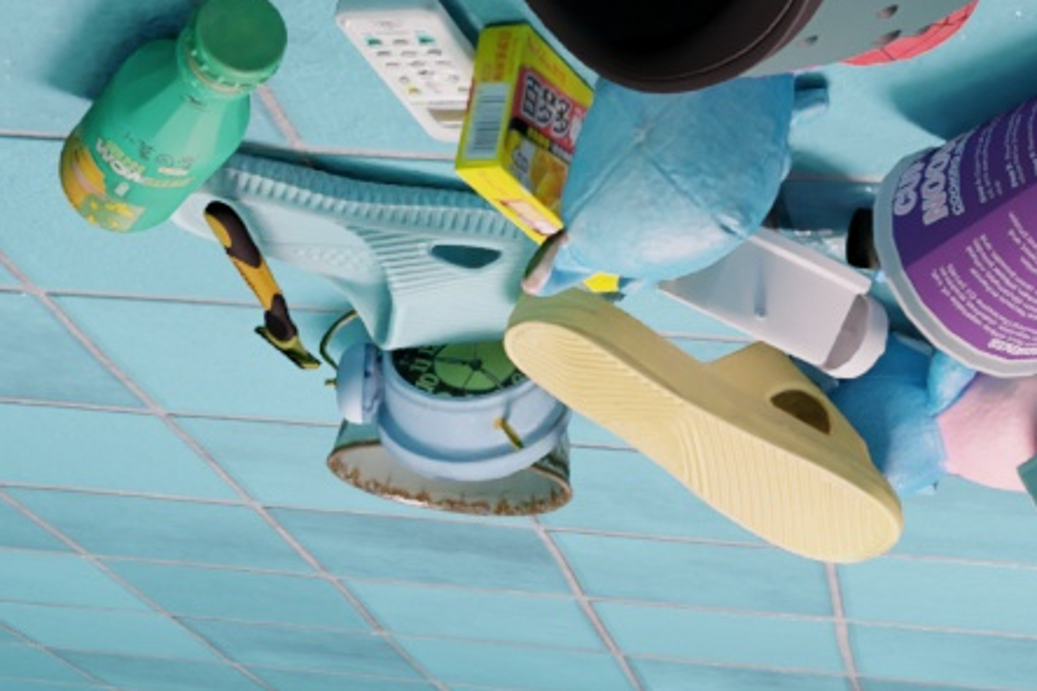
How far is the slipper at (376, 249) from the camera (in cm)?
119.8
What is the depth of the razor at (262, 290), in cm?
117.8
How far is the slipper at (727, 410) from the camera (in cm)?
121.5
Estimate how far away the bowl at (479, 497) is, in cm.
139.5
